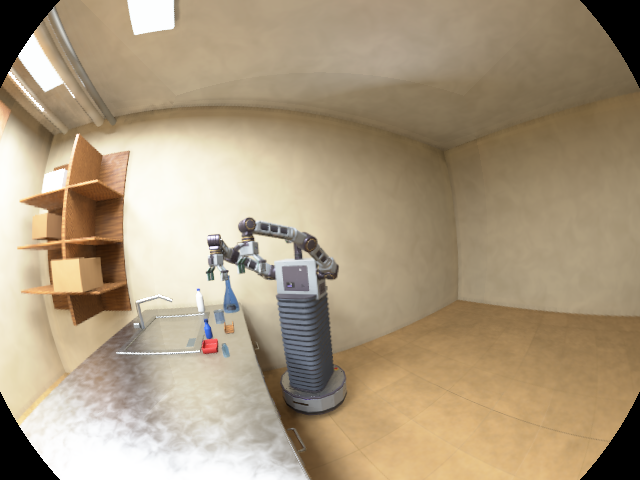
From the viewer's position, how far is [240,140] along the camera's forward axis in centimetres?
214.0

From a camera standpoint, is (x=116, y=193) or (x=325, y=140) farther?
(x=325, y=140)

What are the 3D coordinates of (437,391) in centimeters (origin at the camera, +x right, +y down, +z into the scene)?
(108.0, 139.3, 140.2)

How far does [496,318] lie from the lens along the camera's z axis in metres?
2.434

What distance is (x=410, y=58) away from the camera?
143.8 cm

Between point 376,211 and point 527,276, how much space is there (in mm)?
2969

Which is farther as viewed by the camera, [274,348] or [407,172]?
[407,172]

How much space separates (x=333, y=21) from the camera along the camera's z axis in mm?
1057

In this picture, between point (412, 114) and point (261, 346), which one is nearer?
point (261, 346)

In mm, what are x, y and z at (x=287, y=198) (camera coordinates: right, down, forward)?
(-366, -467, 2353)

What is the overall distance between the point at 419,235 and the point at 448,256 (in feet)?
3.320

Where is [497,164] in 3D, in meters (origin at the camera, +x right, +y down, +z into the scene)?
(3.203, -1.362, 2.738)

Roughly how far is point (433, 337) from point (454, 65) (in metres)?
3.394

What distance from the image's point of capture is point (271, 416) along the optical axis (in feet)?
1.709

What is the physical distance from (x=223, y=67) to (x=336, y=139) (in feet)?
5.631

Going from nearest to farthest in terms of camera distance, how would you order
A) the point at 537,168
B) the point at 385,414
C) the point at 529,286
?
the point at 385,414 → the point at 537,168 → the point at 529,286

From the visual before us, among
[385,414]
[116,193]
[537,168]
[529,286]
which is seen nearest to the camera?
[385,414]

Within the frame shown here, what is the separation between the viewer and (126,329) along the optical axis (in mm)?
1071

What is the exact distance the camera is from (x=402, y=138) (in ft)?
10.613

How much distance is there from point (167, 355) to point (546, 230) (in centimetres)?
469.0

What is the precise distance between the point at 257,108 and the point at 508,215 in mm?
4273

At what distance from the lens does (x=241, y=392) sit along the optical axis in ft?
2.114

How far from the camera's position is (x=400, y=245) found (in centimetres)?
303.9
